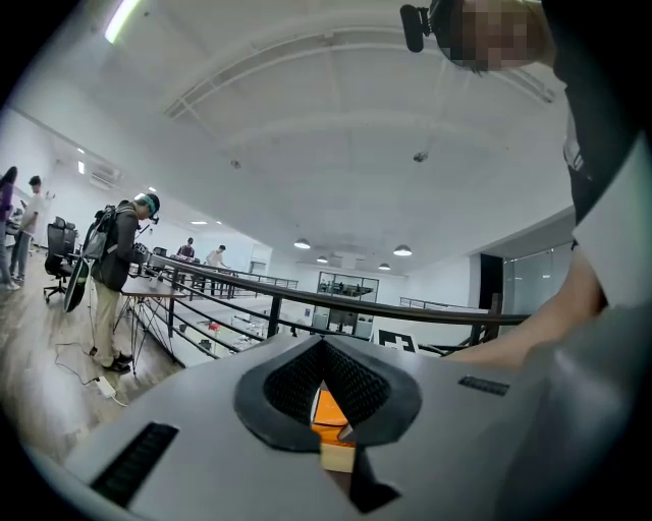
sensor-to-pixel 316,129 distance (centimeters) = 224
range pixel 452,252 to pixel 319,119 (centimeters) = 432
viewer distance to pixel 358,160 (centimeters) = 282
